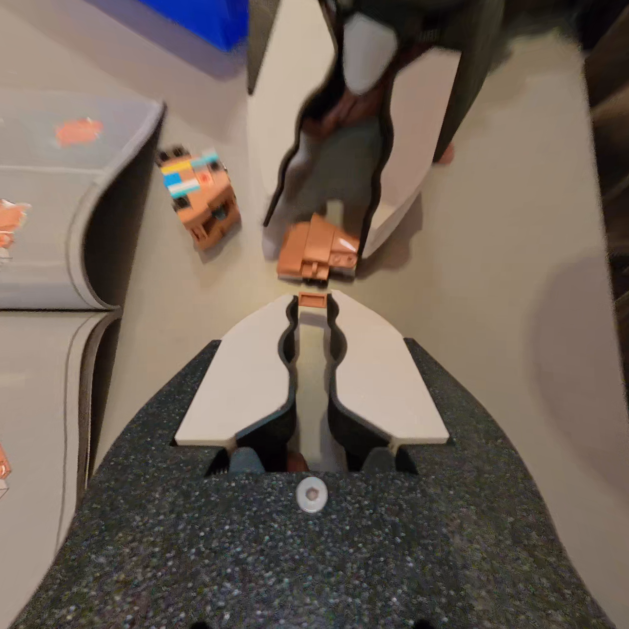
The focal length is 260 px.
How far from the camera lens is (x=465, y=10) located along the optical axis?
0.351ft

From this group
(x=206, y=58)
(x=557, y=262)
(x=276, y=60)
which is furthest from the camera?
(x=206, y=58)

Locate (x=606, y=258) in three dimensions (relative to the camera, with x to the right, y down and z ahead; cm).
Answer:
(22.0, -4.2, 19.9)

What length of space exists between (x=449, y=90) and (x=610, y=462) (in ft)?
0.720

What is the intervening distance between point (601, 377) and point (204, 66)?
1.189 feet

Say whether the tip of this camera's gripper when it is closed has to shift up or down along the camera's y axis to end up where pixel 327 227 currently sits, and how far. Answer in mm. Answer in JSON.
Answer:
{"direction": "up", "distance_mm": 41}

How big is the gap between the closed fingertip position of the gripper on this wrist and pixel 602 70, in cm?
32.7

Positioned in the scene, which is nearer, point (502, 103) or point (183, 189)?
point (183, 189)

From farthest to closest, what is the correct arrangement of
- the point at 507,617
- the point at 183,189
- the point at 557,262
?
the point at 557,262, the point at 183,189, the point at 507,617

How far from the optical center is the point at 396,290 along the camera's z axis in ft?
0.569

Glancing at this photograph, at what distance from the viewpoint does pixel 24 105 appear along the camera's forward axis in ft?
0.611

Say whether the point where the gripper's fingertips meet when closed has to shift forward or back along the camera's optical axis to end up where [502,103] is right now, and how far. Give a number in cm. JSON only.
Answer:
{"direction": "forward", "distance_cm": 7.8}

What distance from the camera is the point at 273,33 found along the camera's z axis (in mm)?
109

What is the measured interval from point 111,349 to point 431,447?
0.170 metres

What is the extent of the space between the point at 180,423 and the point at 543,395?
0.199 metres

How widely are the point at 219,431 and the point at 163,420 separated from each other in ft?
0.051

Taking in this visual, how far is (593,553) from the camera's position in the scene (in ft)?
0.461

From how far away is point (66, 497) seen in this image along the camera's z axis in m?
0.125

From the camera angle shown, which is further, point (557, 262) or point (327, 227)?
point (557, 262)

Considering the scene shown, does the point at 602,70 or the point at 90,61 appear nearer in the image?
the point at 90,61

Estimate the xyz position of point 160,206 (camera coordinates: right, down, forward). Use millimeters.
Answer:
(-104, -73, 177)

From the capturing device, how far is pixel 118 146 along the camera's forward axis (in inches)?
6.55

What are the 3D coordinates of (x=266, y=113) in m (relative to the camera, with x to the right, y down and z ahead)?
(-0.022, -0.092, 0.121)

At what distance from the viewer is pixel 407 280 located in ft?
0.576

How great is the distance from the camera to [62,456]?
12.6cm

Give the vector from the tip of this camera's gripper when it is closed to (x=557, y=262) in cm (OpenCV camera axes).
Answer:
(17.2, -2.7, 4.2)

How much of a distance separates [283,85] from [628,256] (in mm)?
256
